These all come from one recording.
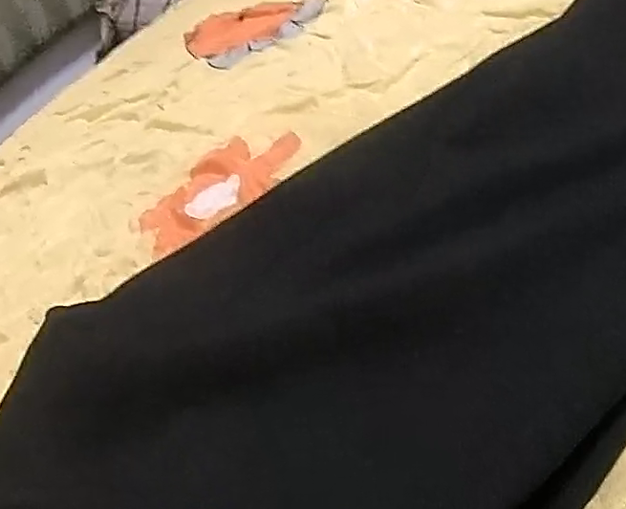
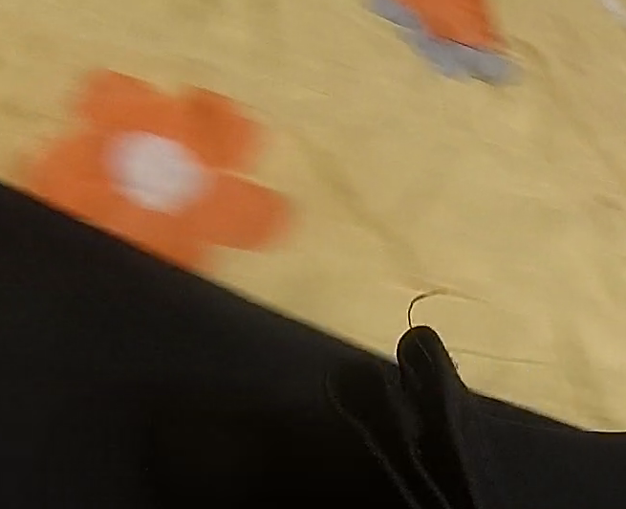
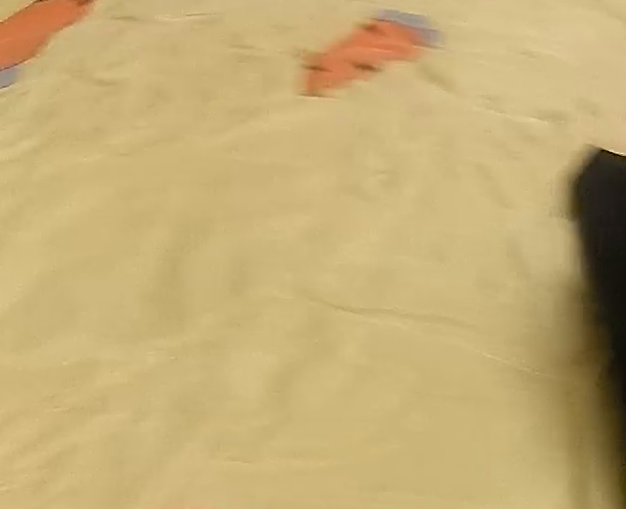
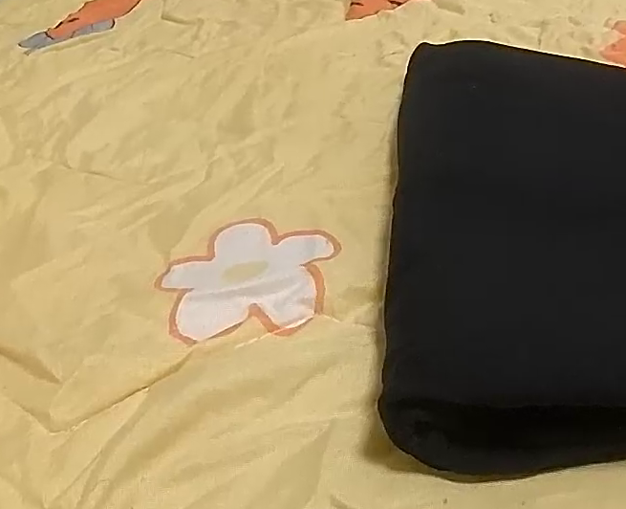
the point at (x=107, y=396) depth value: 21.1 centimeters
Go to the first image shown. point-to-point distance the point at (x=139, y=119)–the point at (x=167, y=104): 2.5 centimeters
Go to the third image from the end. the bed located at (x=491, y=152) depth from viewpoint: 34.7 centimeters
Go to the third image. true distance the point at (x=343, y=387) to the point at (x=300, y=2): 30.8 centimeters
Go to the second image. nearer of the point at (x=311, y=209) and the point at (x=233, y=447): The point at (x=233, y=447)
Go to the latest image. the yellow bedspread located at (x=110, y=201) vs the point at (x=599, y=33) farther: The point at (x=599, y=33)
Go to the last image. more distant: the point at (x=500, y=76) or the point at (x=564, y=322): The point at (x=500, y=76)
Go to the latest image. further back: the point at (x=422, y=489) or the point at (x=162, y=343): The point at (x=162, y=343)
